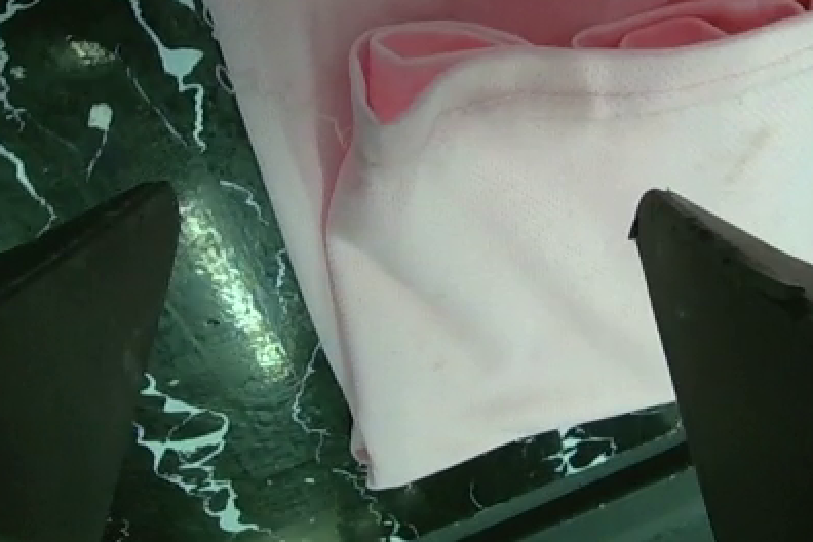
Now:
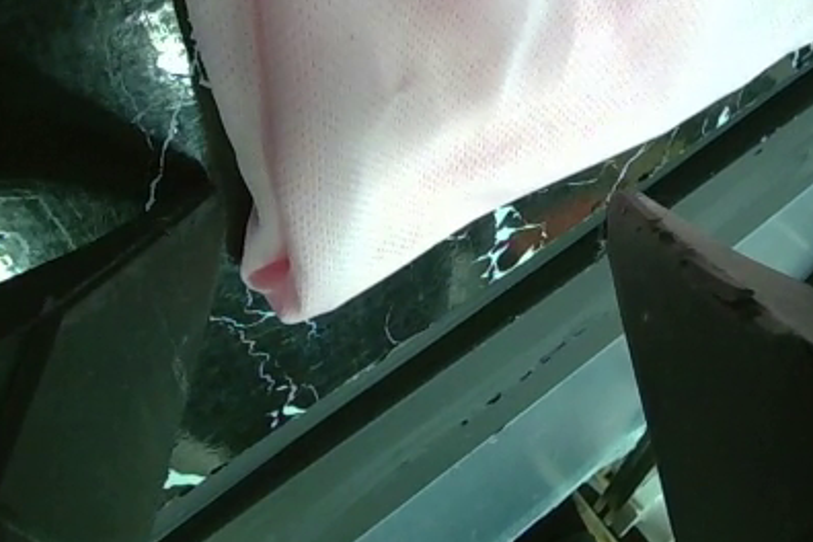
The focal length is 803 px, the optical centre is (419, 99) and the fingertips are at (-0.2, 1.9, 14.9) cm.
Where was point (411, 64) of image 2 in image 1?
[443, 356]
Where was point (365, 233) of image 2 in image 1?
[418, 439]
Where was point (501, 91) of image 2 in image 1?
[513, 372]
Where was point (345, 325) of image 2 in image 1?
[436, 491]
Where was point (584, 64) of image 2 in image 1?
[575, 362]
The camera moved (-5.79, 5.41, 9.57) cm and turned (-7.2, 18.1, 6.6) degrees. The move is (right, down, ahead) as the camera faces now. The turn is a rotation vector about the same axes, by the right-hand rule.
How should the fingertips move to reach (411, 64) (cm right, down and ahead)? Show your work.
Same point in image 1: (443, 356)
Lens distortion: small
Without the rotation = (443, 356) rotated by (7.2, -18.1, -6.6) degrees = (211, 265)
Parallax in y = 265 - 64 = 201 px
Pixels from centre = 265 - 99 = 166 px
Depth = (focal length * move down - pixels from centre * move ahead) / parallax = (803 * 5.41 - 166 * 9.57) / 201 = (4344.23 - 1588.62) / 201 = 2755.61 / 201 = 13.7 cm
Right of the camera = (x - centre x) * depth / focal length = (411 - 419) * 13.7 / 803 = -0.1 cm
Down from the camera = (y - centre y) * depth / focal length = (64 - 99) * 13.7 / 803 = -0.6 cm
Offset = (right, down, depth) - fingertips = (-0.1, -0.6, 13.7) - (-0.2, 1.9, 14.9) = (0.1, -2.5, -1.2) cm
Would the fingertips close on that exact spot? no
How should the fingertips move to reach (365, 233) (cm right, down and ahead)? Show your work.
Same point in image 1: (418, 439)
Lens distortion: small
Without the rotation = (418, 439) rotated by (7.2, -18.1, -6.6) degrees = (196, 349)
Parallax in x = 196 - 365 = -169 px
Pixels from centre = 196 - 419 = -223 px
Depth = (focal length * move right - pixels from centre * move ahead) / parallax = (803 * (-5.79) - (-223) * 9.57) / (-169) = (-4649.37 - (-2134.11)) / (-169) = -2515.26 / (-169) = 14.9 cm
Right of the camera = (x - centre x) * depth / focal length = (365 - 419) * 14.9 / 803 = -1.0 cm
Down from the camera = (y - centre y) * depth / focal length = (233 - 99) * 14.9 / 803 = 2.5 cm
Offset = (right, down, depth) - fingertips = (-1.0, 2.5, 14.9) - (-0.2, 1.9, 14.9) = (-0.8, 0.6, 0.0) cm
Would the fingertips close on that exact spot? yes
